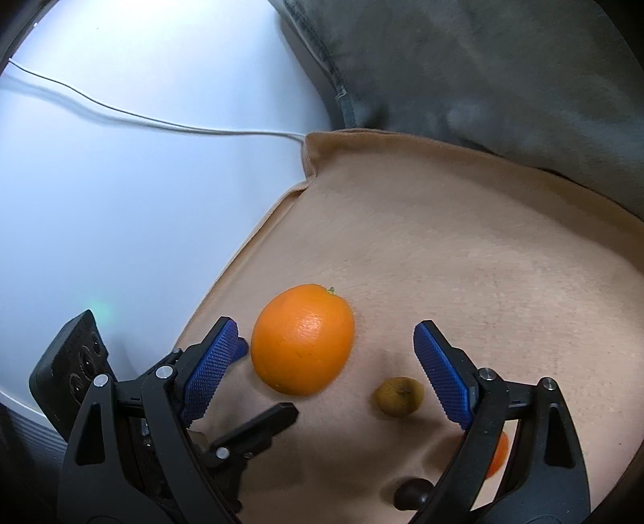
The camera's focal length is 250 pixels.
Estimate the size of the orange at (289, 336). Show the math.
Physical size: about 5.9 cm
Opposite edges: (253, 328), (350, 350)
Size in the image = sqrt((350 - 253)^2 + (350 - 328)^2) = 99 px
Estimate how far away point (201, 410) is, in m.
0.07
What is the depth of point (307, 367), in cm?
12.5
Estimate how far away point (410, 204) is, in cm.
18.3
